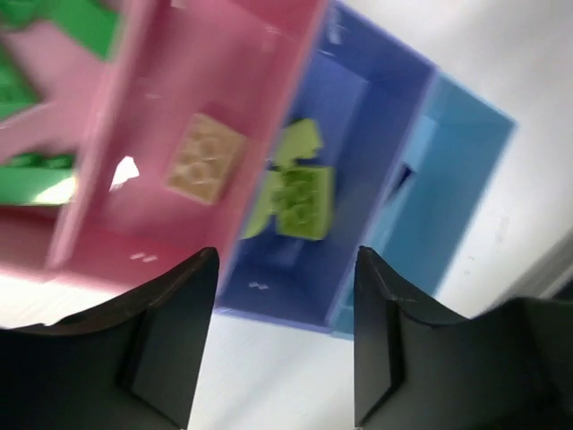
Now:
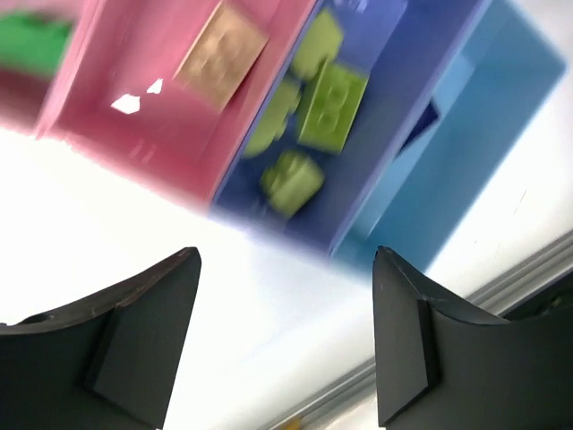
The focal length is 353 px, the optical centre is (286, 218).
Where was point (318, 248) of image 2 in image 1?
[314, 325]
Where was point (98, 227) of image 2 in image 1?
hidden
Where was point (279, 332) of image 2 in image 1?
[290, 395]
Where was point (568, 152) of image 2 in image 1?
[535, 178]
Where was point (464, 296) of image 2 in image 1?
hidden
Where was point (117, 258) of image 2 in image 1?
hidden
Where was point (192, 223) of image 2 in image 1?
hidden
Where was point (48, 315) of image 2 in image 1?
on the gripper
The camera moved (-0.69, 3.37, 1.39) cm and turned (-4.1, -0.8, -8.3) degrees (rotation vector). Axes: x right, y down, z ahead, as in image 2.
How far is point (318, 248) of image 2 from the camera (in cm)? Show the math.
Match in image 1: (314, 325)
Lens distortion: small
With the camera's turn undone = (314, 325) rotated by (4.1, 0.8, 8.3) degrees = (305, 301)
Shift in y = 301 - 248 = 53 px
Pixels from centre = 301 - 218 = 83 px
Depth = (focal length * move down - pixels from centre * move ahead) / shift = (353 * 3.37 - 83 * 1.39) / 53 = (1189.61 - 115.37) / 53 = 1074.24 / 53 = 20.3 cm
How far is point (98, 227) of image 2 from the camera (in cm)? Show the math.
Match in image 1: hidden, so can't triangulate
Depth by eye ≈ 23.1 cm
